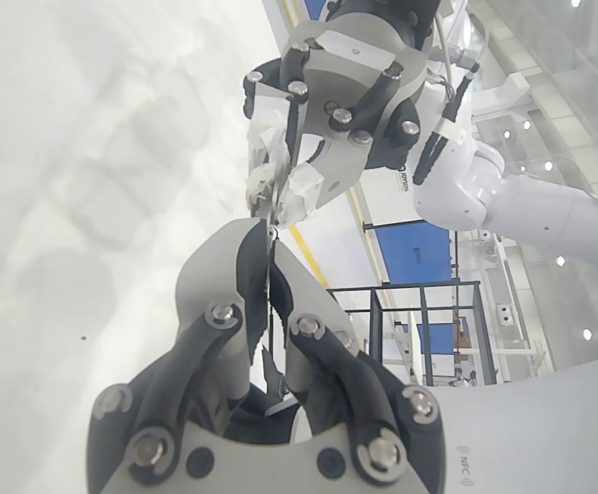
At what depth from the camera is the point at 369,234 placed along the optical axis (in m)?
4.66

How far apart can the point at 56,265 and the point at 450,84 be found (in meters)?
0.26

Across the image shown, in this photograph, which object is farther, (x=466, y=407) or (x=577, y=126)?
(x=577, y=126)

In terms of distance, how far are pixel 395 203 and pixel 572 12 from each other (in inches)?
139.35

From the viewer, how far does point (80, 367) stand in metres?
0.16

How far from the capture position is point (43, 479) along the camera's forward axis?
13.9cm

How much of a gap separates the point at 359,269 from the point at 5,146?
4.31m

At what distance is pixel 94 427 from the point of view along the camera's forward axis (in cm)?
6.2

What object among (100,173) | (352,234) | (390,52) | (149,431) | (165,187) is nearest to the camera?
(149,431)

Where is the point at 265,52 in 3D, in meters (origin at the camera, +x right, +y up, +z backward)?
(-0.050, 0.297, -0.473)

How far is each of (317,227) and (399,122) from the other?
2773 millimetres

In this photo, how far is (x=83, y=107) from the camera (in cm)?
17.4

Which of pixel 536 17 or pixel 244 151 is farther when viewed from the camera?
pixel 536 17

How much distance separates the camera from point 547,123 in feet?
14.93

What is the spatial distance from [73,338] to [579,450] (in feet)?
1.47

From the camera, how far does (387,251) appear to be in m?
4.82

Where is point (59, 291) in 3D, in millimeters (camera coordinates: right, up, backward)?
(-127, -24, -155)

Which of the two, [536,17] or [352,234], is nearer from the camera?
[352,234]

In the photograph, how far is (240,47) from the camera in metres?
0.39

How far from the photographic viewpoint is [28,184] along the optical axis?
0.14 metres

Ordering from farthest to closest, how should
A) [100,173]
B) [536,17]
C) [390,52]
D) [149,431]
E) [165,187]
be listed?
1. [536,17]
2. [165,187]
3. [100,173]
4. [390,52]
5. [149,431]

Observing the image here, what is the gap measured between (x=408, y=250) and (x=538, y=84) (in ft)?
10.10

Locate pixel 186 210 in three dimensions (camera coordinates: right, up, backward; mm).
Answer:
(-97, 31, -265)
